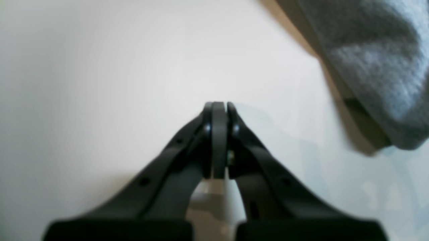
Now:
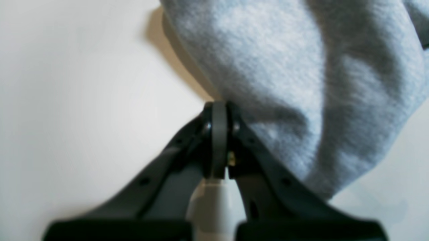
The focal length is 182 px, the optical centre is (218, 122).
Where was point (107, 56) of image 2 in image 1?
out of view
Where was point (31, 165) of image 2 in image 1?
[120, 94]
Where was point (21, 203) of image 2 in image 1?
[111, 128]
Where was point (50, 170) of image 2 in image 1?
[136, 100]
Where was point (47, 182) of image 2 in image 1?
[133, 110]
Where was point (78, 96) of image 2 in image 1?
[162, 29]
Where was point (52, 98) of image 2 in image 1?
[139, 30]
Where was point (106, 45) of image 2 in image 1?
out of view
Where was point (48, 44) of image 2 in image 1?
out of view
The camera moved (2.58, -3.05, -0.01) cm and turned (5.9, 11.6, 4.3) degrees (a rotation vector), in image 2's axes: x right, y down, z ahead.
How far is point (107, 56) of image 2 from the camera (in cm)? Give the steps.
Match in image 1: out of view, so can't triangulate
Estimated depth ≈ 12.3 cm
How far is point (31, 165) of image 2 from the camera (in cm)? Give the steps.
Match in image 1: (120, 94)
Lens distortion: small
Corrected for the turn = (120, 94) rotated by (-5.9, -11.6, -4.3) degrees = (66, 120)
Disparity in y = 120 - 165 = -45 px
Pixels from centre = 120 - 122 = -2 px
Depth = (focal length × move down - pixels from centre × move ahead) / disparity = (182 × (-3.05) - (-2) × (-0.01)) / (-45) = (-555.1 - 0.02) / (-45) = -555.12 / (-45) = 12.3 cm
